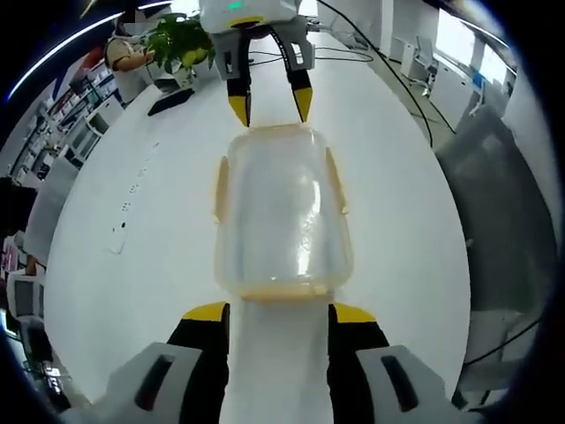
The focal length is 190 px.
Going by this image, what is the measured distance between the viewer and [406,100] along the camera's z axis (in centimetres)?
167.5

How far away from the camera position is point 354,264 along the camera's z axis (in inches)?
7.68

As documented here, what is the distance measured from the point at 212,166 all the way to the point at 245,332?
248mm

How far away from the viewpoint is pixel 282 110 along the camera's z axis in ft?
1.095

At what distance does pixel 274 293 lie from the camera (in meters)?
0.181

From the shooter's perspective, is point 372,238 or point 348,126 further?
point 348,126

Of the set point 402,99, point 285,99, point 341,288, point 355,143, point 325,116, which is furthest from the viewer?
point 402,99

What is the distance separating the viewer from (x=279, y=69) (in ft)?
1.514

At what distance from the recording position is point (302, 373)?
0.148 meters

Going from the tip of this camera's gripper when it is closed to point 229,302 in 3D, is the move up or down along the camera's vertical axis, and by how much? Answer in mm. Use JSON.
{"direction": "down", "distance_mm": 45}

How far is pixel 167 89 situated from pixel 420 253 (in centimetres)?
88.4

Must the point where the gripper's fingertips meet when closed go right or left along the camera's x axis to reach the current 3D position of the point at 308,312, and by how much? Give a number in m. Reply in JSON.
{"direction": "right", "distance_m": 0.033}

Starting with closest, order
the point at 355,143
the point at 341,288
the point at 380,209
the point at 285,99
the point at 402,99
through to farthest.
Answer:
the point at 341,288, the point at 380,209, the point at 355,143, the point at 285,99, the point at 402,99

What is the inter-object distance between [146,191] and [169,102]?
386 mm

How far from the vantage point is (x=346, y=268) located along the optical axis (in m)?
0.192

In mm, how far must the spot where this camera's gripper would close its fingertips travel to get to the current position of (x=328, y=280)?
82

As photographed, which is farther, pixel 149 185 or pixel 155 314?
pixel 149 185

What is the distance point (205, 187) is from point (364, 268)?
9.64 inches

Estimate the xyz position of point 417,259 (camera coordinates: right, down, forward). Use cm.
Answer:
(17.3, 5.1, 18.5)

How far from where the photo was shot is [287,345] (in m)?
0.165

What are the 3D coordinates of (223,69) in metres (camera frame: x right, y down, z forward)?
(-0.060, -0.159, 0.145)

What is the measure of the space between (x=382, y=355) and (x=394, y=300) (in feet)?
0.525

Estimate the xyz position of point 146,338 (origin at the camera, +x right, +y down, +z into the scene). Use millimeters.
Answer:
(-189, 170, 171)

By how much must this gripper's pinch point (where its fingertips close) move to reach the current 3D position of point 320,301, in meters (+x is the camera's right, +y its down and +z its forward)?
(0.046, 0.038, 0.058)

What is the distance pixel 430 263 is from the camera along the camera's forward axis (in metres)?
0.179

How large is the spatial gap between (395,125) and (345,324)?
384 millimetres

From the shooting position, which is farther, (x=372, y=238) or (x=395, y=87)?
(x=395, y=87)
